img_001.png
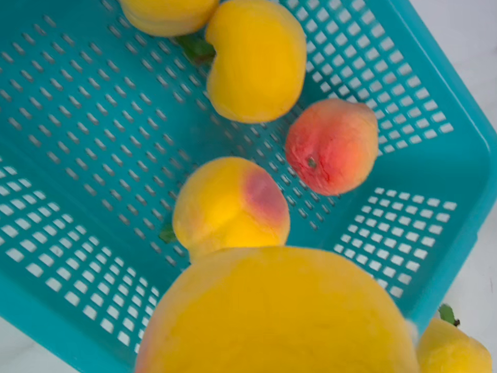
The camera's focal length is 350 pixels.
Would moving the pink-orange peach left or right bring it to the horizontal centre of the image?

Left.

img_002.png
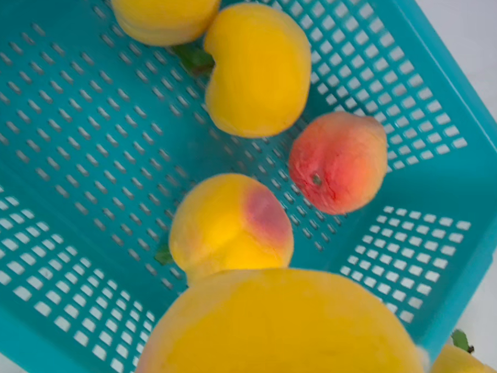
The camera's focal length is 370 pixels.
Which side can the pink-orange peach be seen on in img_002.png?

Right.

